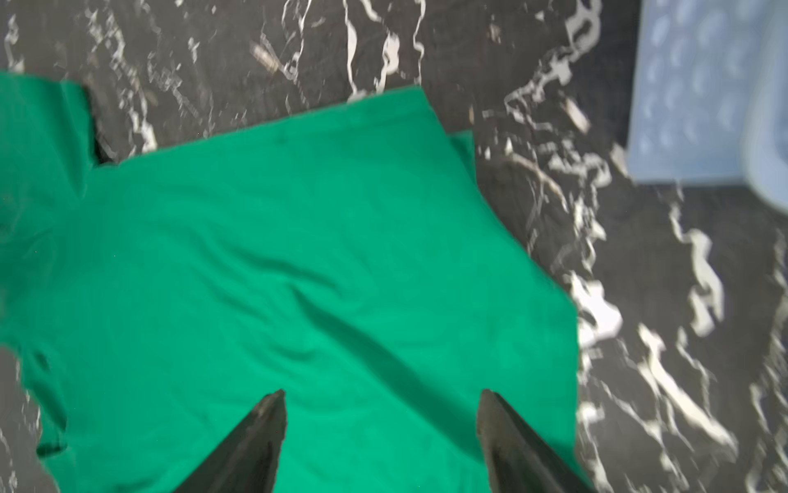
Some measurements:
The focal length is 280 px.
Seen from the wrist camera, the green cloth at [299, 254] is offset from the fingertips by 6.6cm left.
To be level with the green cloth at [299, 254], the gripper must still advance 12.7cm.
